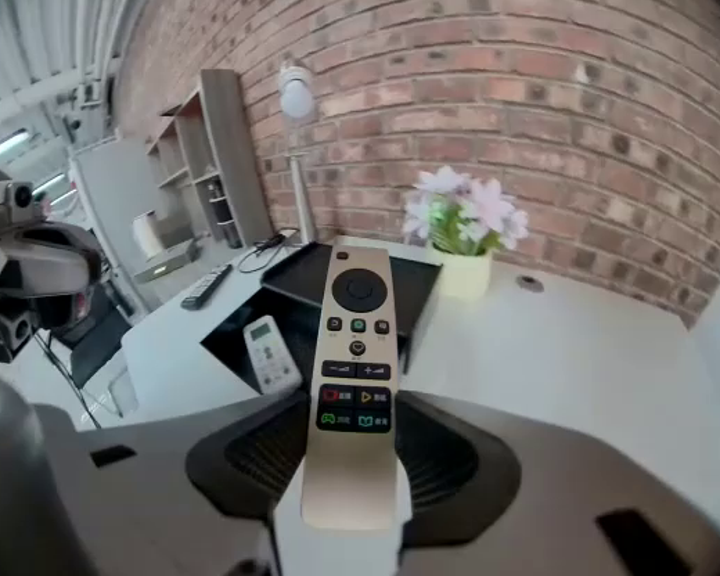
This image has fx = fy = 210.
From the camera, how far is the gold remote at pixel (x=357, y=342)? Tell me briefly.

About 10.7 centimetres from the camera.

depth check: pixel (x=460, y=298) beyond pixel (x=464, y=223)? (Y/N)

Y

How far from the gold remote at pixel (x=357, y=342) is pixel (x=460, y=298)? Tell me briefly.

Estimated: 29.6 centimetres.

Work out how far pixel (x=513, y=291) is from the camera's viewpoint. Tell me briefly.

Roughly 34.4 centimetres from the viewpoint.

Next, the distance between pixel (x=461, y=276) and pixel (x=513, y=291). Tell me briefly.

roughly 12.6 centimetres

Range to pixel (x=287, y=159)? Tell me briefly.

56.2 centimetres, roughly.

